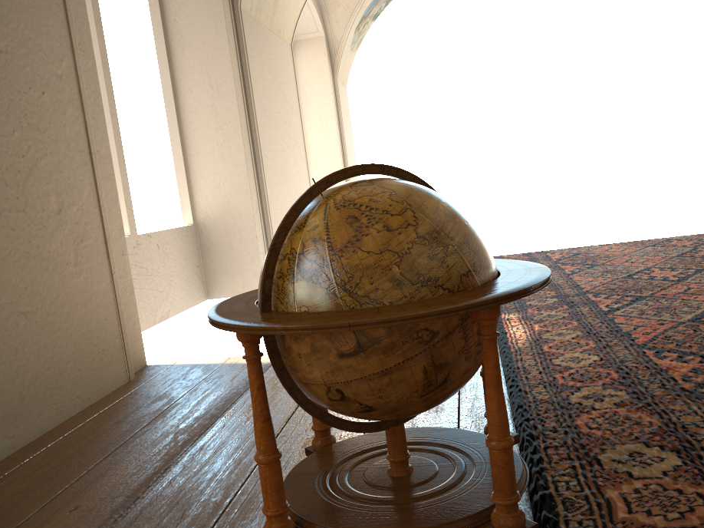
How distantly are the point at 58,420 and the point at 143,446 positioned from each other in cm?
104

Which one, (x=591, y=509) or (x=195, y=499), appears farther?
(x=195, y=499)

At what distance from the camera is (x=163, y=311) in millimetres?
8714

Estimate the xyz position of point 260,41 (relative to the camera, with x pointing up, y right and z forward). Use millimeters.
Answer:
(3560, -1465, 10902)

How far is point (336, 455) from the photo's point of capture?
9.54 feet

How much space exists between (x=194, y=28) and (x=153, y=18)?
1.92 feet

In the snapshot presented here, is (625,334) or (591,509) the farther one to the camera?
(625,334)

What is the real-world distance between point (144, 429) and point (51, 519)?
1.19 metres

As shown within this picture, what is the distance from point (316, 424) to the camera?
3.08 metres

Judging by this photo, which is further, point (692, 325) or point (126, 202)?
point (126, 202)

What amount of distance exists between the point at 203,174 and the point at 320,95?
812 cm

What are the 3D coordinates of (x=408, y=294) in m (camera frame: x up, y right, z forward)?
(-0.10, 0.18, 2.15)

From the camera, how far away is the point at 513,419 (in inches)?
146

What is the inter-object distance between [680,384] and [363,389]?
2442mm

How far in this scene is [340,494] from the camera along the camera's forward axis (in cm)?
255

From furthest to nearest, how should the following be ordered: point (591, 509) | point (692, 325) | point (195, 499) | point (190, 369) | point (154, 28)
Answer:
1. point (154, 28)
2. point (190, 369)
3. point (692, 325)
4. point (195, 499)
5. point (591, 509)

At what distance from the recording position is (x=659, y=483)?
8.97 feet

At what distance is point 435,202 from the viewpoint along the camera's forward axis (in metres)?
2.36

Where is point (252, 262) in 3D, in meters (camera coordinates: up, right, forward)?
(0.02, -1.46, 9.99)

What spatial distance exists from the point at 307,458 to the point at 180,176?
25.1 feet

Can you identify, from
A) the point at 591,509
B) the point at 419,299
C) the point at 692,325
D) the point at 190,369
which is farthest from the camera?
the point at 190,369

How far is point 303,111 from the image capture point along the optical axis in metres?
17.5

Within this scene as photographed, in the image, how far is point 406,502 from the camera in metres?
2.41
